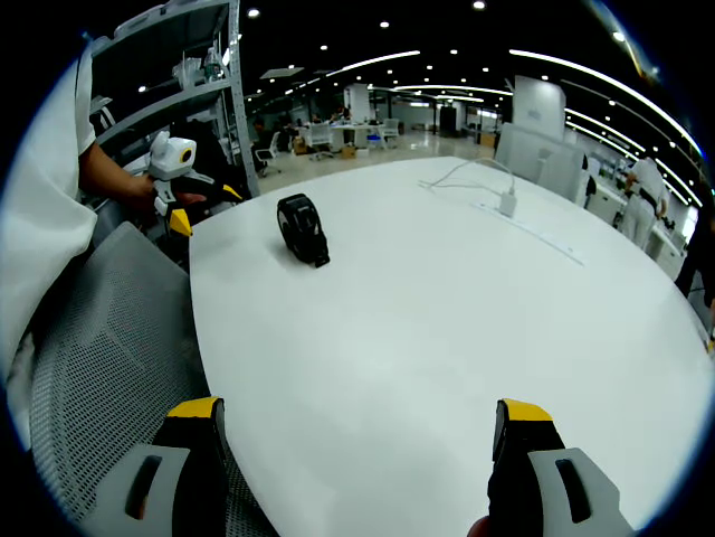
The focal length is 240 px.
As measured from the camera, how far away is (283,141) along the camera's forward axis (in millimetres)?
4351

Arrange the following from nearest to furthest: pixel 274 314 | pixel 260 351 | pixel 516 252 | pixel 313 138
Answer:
1. pixel 260 351
2. pixel 274 314
3. pixel 516 252
4. pixel 313 138

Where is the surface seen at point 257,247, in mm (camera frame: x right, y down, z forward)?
(-181, -63, 387)

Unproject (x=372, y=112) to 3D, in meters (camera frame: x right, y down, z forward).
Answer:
(0.302, -4.140, 4.642)

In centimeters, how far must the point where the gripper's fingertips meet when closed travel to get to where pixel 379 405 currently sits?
5.5

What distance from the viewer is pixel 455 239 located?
34.9 cm

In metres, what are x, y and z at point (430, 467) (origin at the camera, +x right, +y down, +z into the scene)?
(0.050, 0.129, 0.125)

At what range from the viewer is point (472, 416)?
15.0cm

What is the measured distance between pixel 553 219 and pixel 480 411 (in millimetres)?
519

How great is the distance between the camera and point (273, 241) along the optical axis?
0.398 metres

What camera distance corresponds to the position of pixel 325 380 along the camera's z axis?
0.623 feet

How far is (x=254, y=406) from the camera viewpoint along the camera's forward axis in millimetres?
170

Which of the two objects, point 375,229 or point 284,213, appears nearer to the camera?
point 284,213

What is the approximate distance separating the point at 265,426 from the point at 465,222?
43.0 cm

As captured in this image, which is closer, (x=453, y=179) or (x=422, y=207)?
(x=422, y=207)

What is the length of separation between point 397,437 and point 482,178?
2.503 feet

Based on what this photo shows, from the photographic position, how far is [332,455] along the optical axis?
0.452ft

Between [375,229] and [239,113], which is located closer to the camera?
[375,229]

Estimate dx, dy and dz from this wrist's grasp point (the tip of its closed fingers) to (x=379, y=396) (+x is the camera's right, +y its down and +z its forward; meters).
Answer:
(0.011, 0.028, 0.049)

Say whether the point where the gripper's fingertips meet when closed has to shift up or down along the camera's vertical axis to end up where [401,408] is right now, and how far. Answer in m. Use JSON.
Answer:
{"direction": "down", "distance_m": 0.035}

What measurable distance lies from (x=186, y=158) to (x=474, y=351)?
0.473 metres

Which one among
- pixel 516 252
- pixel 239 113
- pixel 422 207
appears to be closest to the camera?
pixel 516 252

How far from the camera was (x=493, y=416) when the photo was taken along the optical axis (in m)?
0.146

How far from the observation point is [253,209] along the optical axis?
0.546 meters

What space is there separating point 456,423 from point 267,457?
147mm

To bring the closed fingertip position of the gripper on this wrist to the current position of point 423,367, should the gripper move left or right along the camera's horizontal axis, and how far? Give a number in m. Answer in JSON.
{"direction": "right", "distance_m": 0.051}
